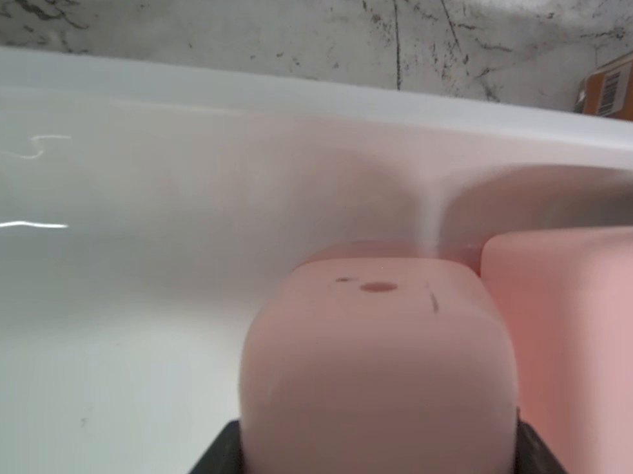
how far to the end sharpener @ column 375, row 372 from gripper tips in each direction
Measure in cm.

right by 0.1, up by 3.3, back by 1.2

